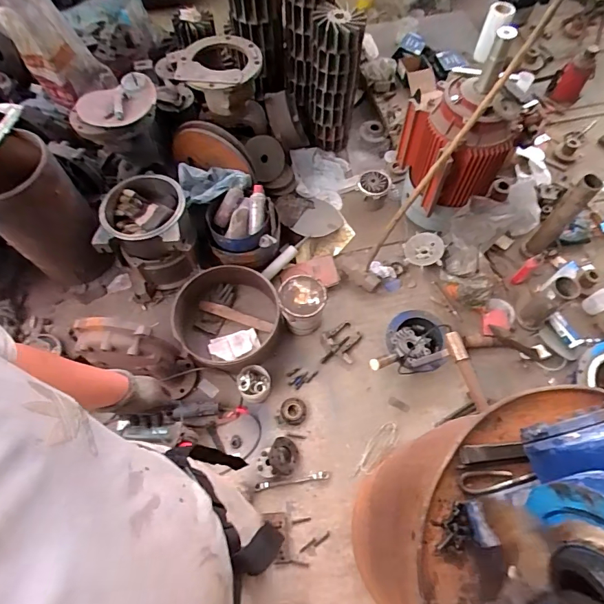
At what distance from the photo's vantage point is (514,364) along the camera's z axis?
5.554 ft

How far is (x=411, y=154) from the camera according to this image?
1.837 meters

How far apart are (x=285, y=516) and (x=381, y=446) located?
422 millimetres

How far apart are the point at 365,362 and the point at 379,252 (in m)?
0.536

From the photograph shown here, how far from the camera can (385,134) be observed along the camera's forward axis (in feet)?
6.886

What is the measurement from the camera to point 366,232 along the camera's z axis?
2.004 m

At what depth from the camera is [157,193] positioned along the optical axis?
1.730 m

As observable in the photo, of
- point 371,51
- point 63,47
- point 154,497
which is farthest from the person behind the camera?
point 371,51

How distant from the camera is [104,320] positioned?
134.6cm

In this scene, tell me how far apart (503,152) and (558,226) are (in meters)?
0.431

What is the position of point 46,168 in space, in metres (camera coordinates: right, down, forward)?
(-0.949, -0.497, 1.541)

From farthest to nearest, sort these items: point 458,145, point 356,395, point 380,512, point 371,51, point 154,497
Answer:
point 371,51 → point 356,395 → point 458,145 → point 380,512 → point 154,497

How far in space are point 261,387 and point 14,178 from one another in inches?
49.69

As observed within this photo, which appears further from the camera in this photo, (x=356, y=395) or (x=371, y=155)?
(x=371, y=155)

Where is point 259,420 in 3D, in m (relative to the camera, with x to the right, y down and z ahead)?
(-0.162, 0.453, 1.584)

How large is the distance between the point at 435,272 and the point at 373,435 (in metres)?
0.752

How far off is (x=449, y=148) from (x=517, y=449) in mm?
1132

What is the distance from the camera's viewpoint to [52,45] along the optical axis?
1.802 metres

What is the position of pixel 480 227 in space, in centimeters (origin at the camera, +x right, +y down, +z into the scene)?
(71.8, -30.0, 166.7)

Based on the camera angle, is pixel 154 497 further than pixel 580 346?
No

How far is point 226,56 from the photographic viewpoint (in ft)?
6.697

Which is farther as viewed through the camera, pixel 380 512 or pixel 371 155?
pixel 371 155

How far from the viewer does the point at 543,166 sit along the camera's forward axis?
203.5 centimetres
